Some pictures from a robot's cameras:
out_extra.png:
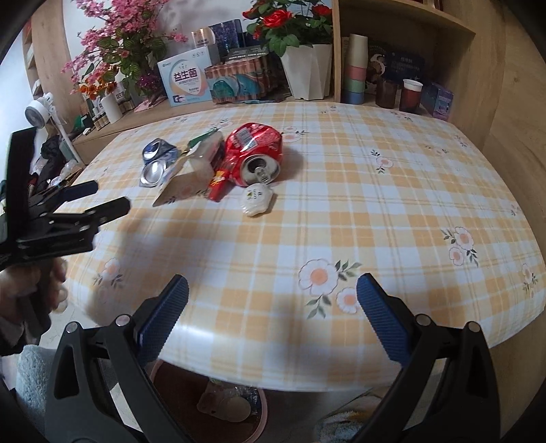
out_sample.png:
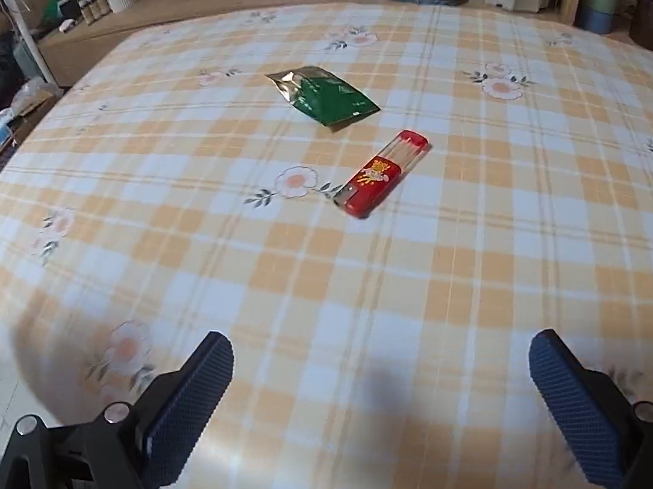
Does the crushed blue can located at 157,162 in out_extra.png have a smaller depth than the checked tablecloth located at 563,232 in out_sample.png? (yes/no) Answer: no
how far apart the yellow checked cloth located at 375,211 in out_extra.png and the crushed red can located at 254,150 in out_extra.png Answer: approximately 171 millimeters
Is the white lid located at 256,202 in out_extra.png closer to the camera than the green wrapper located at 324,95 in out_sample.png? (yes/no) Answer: yes
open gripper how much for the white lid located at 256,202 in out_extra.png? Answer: approximately 37 millimeters
